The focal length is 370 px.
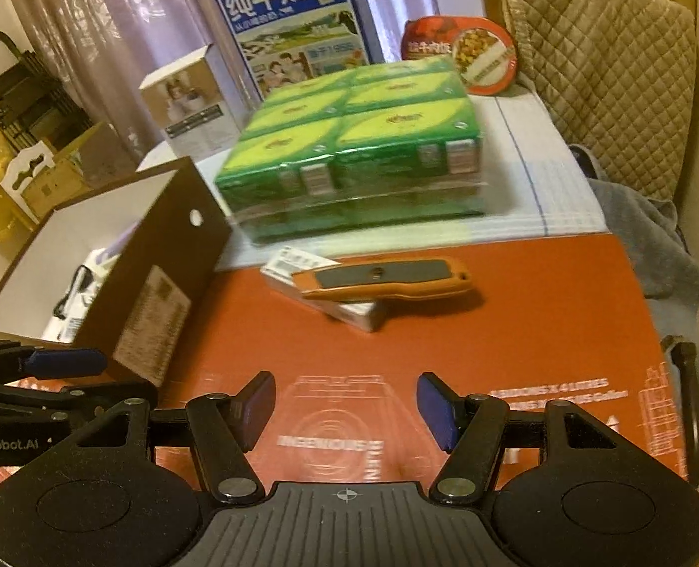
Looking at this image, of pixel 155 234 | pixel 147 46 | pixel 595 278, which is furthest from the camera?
pixel 147 46

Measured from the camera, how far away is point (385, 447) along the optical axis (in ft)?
0.801

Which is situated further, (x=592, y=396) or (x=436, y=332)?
(x=436, y=332)

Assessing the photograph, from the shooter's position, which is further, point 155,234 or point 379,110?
point 379,110

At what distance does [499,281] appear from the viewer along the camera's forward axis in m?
0.305

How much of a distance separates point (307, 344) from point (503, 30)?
0.515 meters

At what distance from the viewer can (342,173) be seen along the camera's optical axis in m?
0.334

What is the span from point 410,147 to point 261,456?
0.931 ft

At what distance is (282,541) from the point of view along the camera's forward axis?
1.74 inches

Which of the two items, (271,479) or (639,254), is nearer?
(271,479)

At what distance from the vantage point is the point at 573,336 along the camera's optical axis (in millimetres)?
252

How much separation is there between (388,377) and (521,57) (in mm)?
577

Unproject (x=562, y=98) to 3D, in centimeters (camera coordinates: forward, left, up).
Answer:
(52.6, -37.9, 33.1)

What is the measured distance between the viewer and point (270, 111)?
0.439 metres

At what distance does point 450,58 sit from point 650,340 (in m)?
0.412

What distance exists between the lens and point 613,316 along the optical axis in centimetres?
24.9

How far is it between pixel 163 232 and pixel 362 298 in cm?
21.0

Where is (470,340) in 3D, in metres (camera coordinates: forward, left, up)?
(0.280, -0.095, -0.044)

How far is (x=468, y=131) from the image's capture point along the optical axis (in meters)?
0.293

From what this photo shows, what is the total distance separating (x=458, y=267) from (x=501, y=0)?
552 mm

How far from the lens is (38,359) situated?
16.4cm

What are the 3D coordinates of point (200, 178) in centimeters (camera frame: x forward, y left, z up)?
(39.3, 17.0, 12.1)

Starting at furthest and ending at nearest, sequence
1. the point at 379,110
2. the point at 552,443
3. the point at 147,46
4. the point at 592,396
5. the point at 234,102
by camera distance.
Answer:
the point at 147,46, the point at 234,102, the point at 379,110, the point at 592,396, the point at 552,443
